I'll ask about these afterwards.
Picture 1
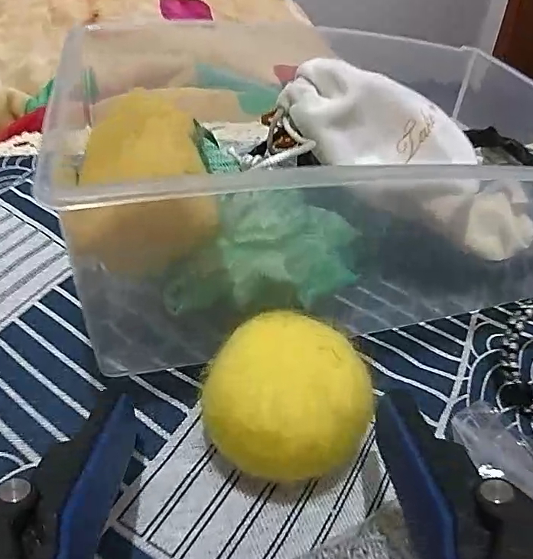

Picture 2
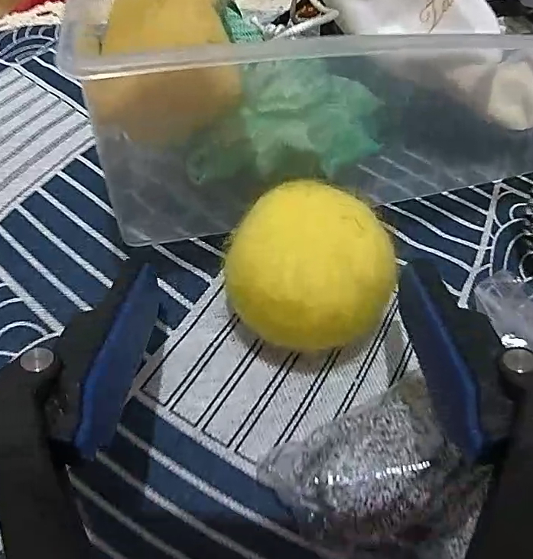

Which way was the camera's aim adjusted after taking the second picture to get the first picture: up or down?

up

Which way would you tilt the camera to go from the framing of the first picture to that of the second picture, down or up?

down

